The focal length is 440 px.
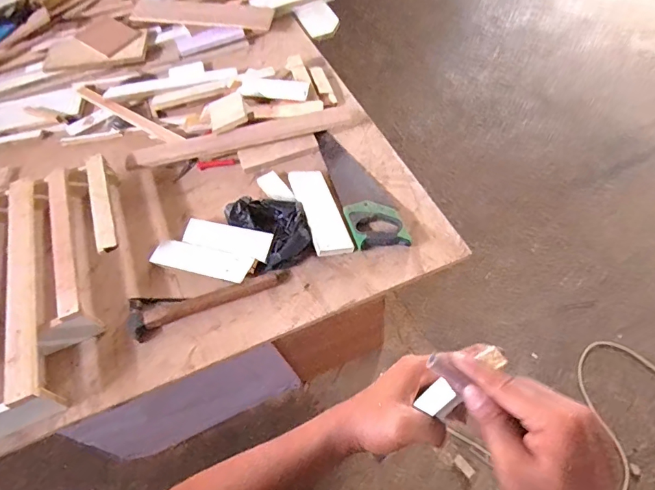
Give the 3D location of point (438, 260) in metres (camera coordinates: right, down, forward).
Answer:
(0.229, 0.032, 0.908)

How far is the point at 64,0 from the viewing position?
4.942 feet

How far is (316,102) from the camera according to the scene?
1.16 m

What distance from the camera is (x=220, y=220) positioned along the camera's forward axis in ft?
3.34

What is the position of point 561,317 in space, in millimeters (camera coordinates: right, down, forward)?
(815, 252, 1542)

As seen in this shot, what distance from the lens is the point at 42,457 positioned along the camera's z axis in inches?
44.56

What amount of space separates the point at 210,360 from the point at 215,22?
1.13 m

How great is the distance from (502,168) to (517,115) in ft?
0.97

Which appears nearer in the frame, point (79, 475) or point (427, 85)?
point (79, 475)

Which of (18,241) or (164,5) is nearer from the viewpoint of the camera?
(18,241)

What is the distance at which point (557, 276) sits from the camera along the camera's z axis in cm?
164.3

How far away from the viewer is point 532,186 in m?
1.88

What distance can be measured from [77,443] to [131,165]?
763mm

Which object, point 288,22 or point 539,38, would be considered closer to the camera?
point 288,22

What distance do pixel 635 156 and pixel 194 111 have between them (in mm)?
1760

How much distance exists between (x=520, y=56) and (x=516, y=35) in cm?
16.4

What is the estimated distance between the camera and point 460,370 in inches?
13.78

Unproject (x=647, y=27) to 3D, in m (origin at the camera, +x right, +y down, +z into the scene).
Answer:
(1.563, -1.067, 2.163)

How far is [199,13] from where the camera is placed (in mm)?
1453

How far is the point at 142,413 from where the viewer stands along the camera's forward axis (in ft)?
4.05

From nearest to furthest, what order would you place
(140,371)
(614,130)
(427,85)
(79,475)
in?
1. (140,371)
2. (79,475)
3. (614,130)
4. (427,85)

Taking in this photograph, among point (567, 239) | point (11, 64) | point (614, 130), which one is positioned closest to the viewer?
point (11, 64)

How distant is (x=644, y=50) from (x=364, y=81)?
1.32m
